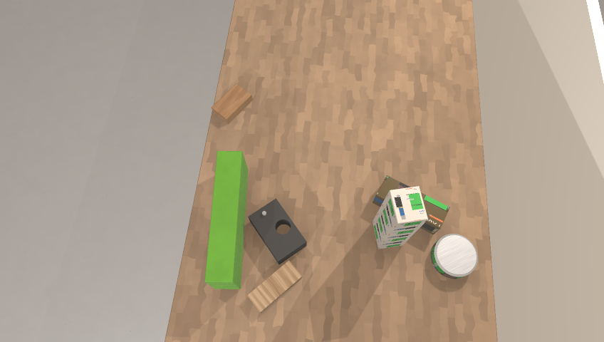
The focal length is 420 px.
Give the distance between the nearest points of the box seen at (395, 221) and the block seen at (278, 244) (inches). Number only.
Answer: 6
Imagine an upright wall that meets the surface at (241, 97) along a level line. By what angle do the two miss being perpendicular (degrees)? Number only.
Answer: 1
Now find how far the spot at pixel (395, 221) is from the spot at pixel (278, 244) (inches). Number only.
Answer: 10
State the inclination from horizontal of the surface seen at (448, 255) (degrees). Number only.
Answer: 0
